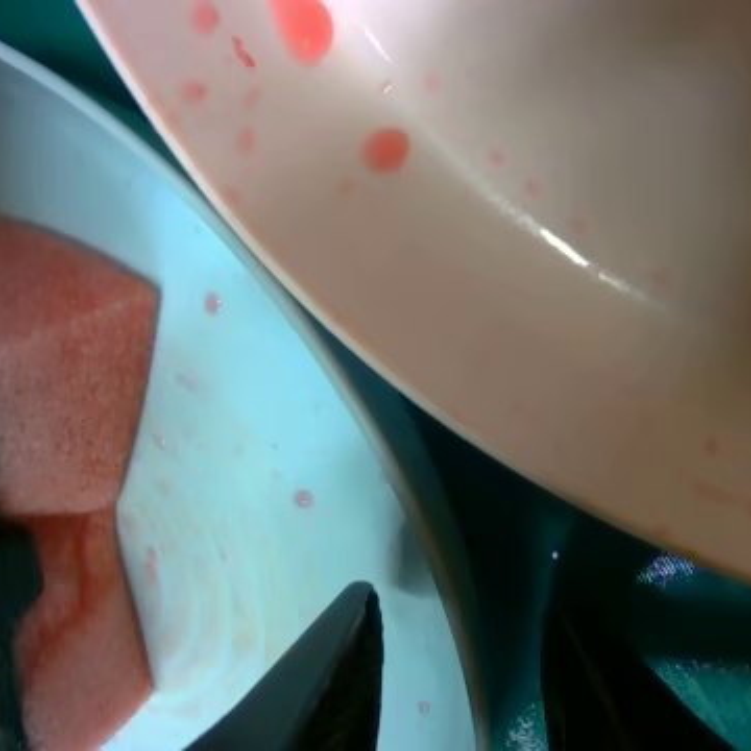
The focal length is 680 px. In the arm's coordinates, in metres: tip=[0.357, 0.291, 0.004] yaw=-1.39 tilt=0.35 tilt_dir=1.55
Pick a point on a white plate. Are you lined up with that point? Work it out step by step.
White plate: at (739, 249)
Where the gripper would land: (457, 621)
Offset right in the image: about 0.029 m
Offset up in the image: about 0.055 m
Image right, in the arm's axes = (cos(yaw), sin(yaw)) = (cos(-1.39), sin(-1.39)) = (0.180, -0.984)
Image up, in the arm's axes = (-sin(yaw), cos(yaw)) = (0.984, 0.180)
Move = offset right * image right + offset up * image up = 0.029 * (0.180, -0.984) + 0.055 * (0.984, 0.180) = (0.059, -0.019) m
Target = tip + move = (0.357, 0.291) + (0.059, -0.019) = (0.416, 0.272) m
Length of the move = sqrt(0.059^2 + (-0.019)^2) = 0.062 m
Lined up (within 0.02 m)? 0.062 >= 0.02, so no
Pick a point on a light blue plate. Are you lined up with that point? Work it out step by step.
Light blue plate: at (259, 480)
Where the gripper would land: (457, 621)
Offset right in the image: about -0.034 m
Offset up in the image: about 0.014 m
Image right, in the arm's axes = (cos(yaw), sin(yaw)) = (cos(-1.39), sin(-1.39)) = (0.180, -0.984)
Image up, in the arm's axes = (-sin(yaw), cos(yaw)) = (0.984, 0.180)
Move = offset right * image right + offset up * image up = -0.034 * (0.180, -0.984) + 0.014 * (0.984, 0.180) = (0.008, 0.036) m
Target = tip + move = (0.357, 0.291) + (0.008, 0.036) = (0.365, 0.327) m
Length of the move = sqrt(0.008^2 + 0.036^2) = 0.037 m
Lined up (within 0.02 m)? 0.037 >= 0.02, so no
